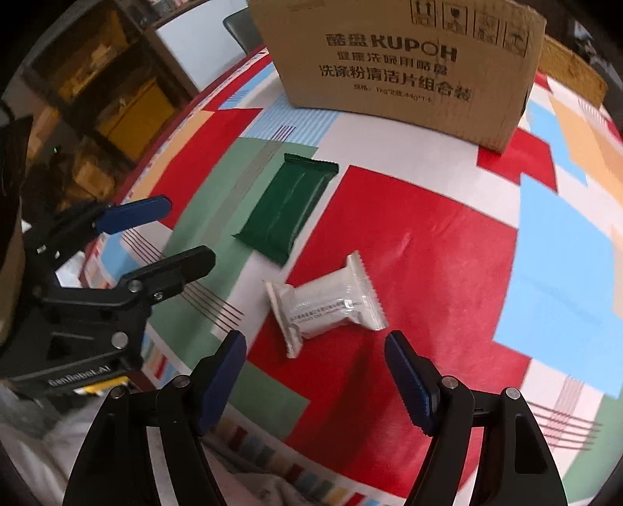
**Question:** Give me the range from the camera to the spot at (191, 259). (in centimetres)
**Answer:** The depth is 11.1 centimetres.

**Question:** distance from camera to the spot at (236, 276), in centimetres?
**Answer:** I'd say 18.5 centimetres.

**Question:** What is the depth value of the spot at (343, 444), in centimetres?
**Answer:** The depth is 12.6 centimetres.

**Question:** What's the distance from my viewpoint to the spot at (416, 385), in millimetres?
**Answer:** About 74 millimetres.

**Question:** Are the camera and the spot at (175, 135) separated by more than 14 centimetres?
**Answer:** Yes

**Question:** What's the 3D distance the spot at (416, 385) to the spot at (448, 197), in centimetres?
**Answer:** Around 14.7 centimetres.

